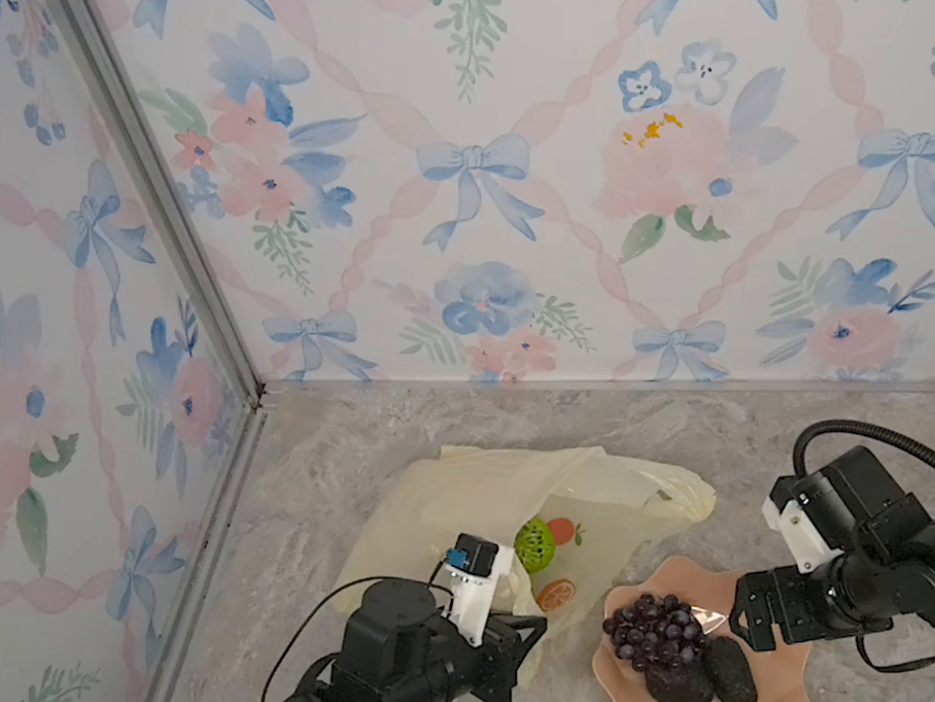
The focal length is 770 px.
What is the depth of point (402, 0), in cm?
84.9
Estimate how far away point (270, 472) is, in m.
1.14
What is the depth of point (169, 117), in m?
0.94
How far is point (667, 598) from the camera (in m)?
0.93
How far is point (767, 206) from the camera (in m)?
1.05
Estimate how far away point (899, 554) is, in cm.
52.2
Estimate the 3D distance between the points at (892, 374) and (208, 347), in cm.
109.3
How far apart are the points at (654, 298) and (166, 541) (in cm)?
77.0
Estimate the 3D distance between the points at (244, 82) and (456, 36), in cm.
26.1
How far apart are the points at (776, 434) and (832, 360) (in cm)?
17.2
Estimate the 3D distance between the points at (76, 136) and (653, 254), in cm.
71.5
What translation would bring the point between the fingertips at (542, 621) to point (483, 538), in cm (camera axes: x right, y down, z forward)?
-4.9, -8.9, -7.8
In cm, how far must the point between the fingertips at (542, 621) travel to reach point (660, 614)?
20.5
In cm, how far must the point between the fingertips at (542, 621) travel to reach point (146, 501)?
56.7
